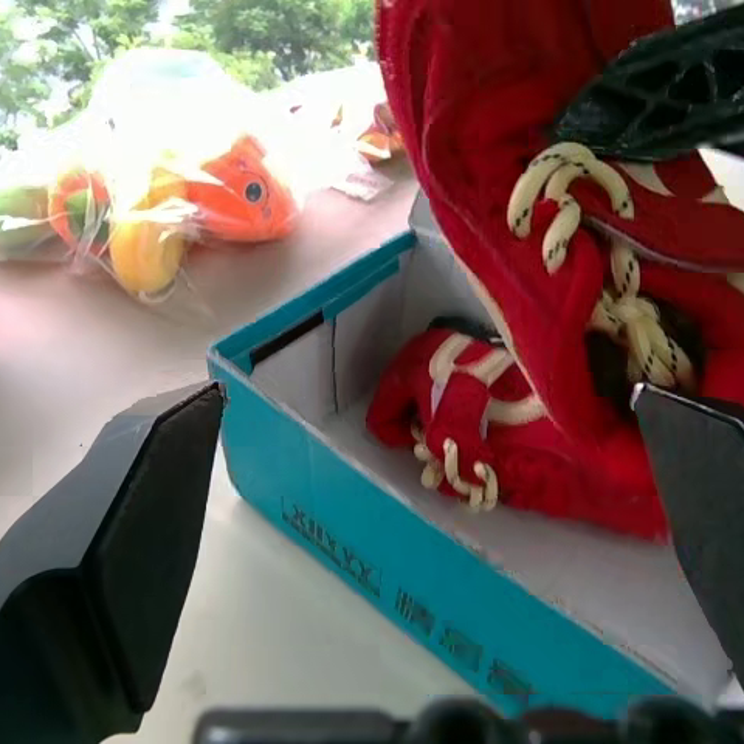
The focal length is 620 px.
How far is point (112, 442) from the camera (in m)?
0.075
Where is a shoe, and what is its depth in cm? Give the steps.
Pixel: (574, 244)
Endpoints: (465, 270), (705, 165)
Size in pixels = sqrt((705 - 465)^2 + (270 - 165)^2) = 262 px
Real size ≈ 6.6 cm
Distance = focal length * real size / size in pixels = 620 * 6.6 / 262 = 15.6 cm
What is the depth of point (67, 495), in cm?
6.7
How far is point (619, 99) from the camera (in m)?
0.151
